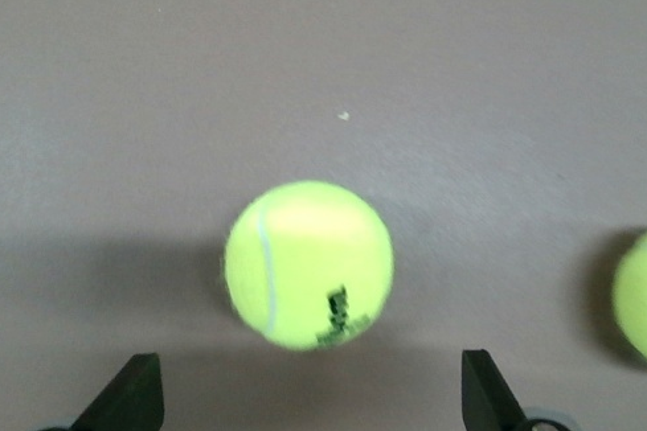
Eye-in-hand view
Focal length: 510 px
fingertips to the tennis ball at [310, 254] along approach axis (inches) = 1.1
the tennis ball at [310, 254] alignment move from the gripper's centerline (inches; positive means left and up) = (0.1, 1.2)
